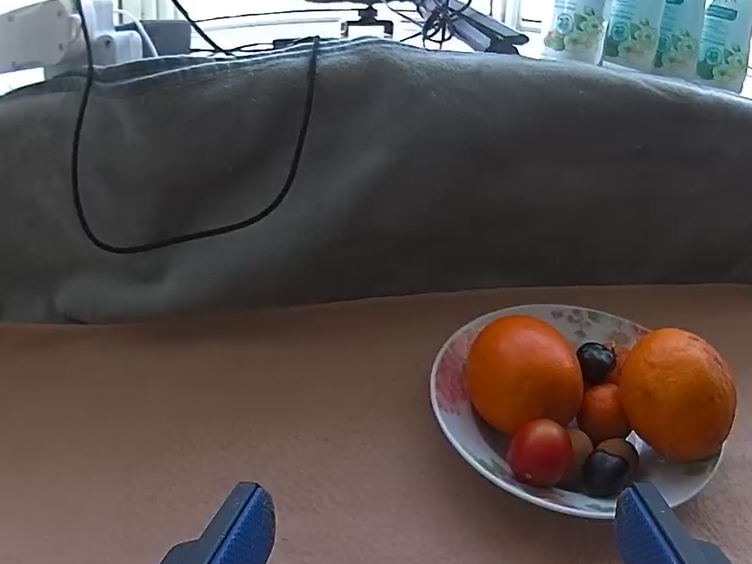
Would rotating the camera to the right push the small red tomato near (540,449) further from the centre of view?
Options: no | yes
no
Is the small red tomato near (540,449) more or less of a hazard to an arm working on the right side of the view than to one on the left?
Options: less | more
more
